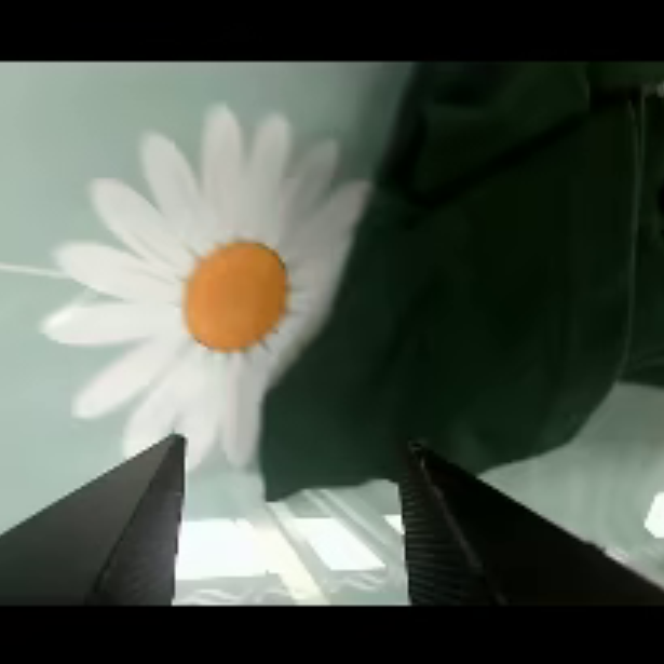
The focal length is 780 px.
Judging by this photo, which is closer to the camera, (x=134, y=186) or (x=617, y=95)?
(x=134, y=186)

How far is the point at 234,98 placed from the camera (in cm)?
23.9

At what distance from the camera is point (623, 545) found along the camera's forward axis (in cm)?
41.8

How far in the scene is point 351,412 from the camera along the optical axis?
29.3cm

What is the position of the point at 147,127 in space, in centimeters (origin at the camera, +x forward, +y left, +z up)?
(22.8, 5.4, 6.0)

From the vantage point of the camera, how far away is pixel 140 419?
0.247m

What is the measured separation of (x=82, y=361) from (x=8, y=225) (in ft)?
0.149

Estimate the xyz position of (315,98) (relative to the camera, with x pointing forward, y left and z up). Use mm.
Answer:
(255, 5, 76)

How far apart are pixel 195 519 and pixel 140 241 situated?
0.099m

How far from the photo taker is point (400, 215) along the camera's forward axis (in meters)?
0.282

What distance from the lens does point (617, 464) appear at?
0.393 meters

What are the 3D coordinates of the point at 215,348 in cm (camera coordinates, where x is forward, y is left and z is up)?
(25.4, 3.8, -0.5)

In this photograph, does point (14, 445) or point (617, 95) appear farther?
point (617, 95)

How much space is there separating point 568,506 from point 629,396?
6.1cm

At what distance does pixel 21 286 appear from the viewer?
0.715 ft

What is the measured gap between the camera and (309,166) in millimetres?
258

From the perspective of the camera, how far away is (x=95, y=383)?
0.237m

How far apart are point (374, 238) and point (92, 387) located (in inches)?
4.34

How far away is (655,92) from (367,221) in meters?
0.146

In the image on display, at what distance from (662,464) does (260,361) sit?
254 mm
